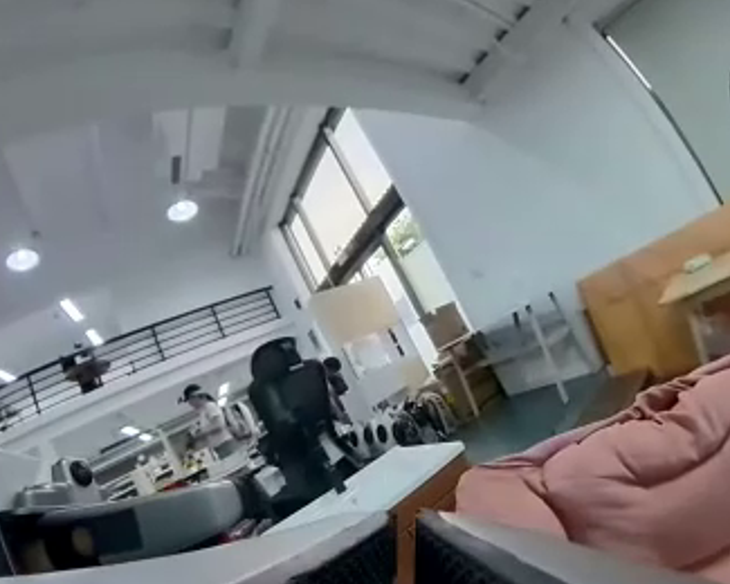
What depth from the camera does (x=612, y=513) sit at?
320mm

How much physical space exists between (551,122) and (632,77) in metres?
0.702

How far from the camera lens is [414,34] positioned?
214.8cm

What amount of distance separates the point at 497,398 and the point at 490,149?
2387 mm

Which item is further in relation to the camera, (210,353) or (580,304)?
(210,353)

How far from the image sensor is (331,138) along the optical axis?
15.296 feet

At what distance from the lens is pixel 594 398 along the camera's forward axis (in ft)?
6.486

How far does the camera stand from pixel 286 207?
608.4cm

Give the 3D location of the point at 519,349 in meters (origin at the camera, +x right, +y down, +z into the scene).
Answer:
(1.363, 0.484, 2.762)

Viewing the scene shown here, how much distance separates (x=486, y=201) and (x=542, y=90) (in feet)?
3.459

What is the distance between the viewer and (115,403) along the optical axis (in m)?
4.659

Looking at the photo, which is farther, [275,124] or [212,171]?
[212,171]

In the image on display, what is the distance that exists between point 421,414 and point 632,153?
2787mm

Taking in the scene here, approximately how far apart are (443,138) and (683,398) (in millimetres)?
3321

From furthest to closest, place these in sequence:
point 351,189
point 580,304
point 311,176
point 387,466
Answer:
1. point 311,176
2. point 351,189
3. point 580,304
4. point 387,466

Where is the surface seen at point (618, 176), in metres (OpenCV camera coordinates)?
(1.816, -0.913, 2.075)

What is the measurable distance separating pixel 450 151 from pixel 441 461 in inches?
117.58

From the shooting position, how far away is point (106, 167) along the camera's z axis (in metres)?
3.860

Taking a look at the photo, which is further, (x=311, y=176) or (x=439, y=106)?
(x=311, y=176)

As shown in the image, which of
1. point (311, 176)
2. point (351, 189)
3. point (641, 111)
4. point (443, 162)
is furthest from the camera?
point (311, 176)

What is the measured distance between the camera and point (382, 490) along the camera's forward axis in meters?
0.975

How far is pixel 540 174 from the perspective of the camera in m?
2.552

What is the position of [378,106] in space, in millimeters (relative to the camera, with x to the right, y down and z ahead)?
(77, -1337, 2348)
